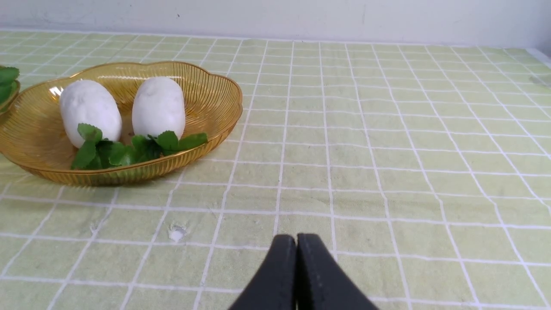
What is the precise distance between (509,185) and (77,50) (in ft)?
2.183

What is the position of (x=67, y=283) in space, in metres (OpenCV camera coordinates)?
(-0.152, 0.085, 0.276)

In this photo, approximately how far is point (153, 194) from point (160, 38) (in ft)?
1.518

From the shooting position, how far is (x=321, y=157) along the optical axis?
1.357ft

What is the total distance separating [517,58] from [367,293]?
0.587 metres

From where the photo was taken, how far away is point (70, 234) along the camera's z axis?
314mm

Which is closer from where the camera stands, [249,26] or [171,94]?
[171,94]

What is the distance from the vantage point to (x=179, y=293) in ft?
0.890

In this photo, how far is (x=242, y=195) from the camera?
0.357m

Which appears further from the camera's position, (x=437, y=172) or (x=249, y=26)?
(x=249, y=26)

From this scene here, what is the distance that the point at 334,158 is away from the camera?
41.2cm

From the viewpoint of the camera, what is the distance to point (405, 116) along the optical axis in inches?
19.38

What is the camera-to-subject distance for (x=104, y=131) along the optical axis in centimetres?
38.2

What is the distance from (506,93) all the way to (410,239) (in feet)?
1.158

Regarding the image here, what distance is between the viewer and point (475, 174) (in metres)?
0.395

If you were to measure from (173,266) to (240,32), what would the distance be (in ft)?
1.820

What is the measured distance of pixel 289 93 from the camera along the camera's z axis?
21.25 inches

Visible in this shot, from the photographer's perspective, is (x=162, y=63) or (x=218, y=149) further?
(x=162, y=63)

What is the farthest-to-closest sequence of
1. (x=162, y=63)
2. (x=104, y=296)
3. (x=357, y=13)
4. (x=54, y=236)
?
(x=357, y=13) → (x=162, y=63) → (x=54, y=236) → (x=104, y=296)

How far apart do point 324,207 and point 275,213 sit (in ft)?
0.145

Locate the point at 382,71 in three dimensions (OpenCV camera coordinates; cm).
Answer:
(15.4, -14.2, 61.0)

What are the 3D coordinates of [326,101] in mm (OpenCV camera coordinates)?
(58, -81, 521)

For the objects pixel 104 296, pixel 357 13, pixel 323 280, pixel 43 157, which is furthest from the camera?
pixel 357 13
